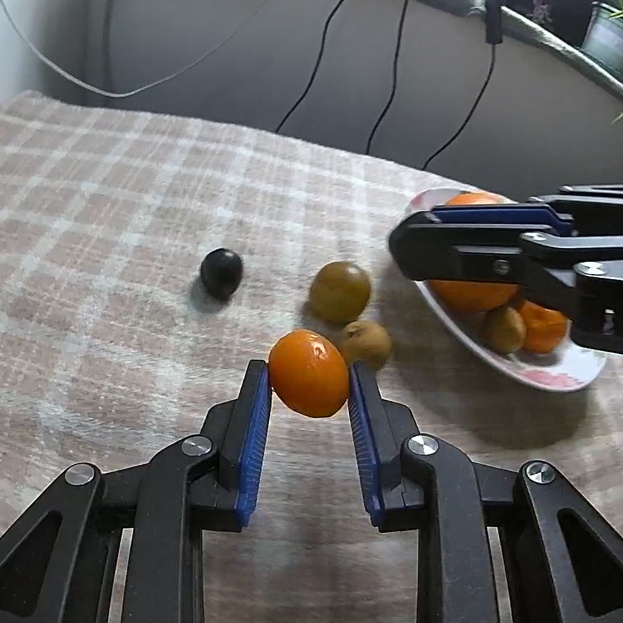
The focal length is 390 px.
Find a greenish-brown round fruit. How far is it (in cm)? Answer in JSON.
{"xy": [340, 288], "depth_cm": 20.1}
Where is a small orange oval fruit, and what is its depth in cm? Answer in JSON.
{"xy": [308, 372], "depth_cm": 11.0}
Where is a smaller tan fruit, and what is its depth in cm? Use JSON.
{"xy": [365, 341], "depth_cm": 18.4}
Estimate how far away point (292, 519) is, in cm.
13.3
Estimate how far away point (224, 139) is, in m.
0.307
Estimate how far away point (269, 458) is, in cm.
15.0
